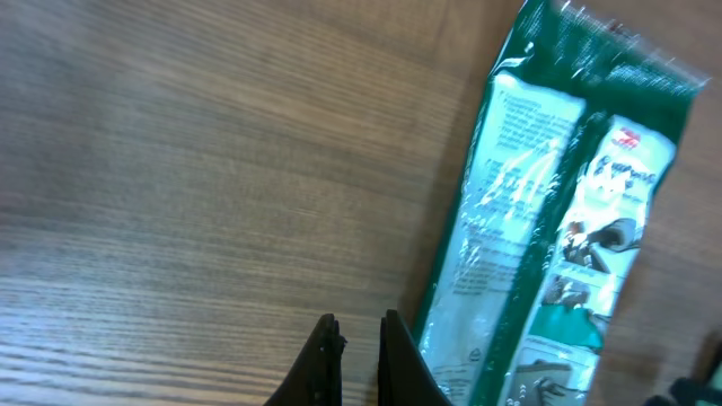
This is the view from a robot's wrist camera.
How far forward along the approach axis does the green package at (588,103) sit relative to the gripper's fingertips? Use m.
About 0.128 m along the axis.
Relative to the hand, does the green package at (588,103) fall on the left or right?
Right.
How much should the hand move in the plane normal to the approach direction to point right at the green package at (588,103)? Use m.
Shift 0.123 m right and 0.035 m up.
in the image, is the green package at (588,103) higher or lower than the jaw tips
The green package at (588,103) is higher in the image.
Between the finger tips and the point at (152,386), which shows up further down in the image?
The point at (152,386) is further down in the image.
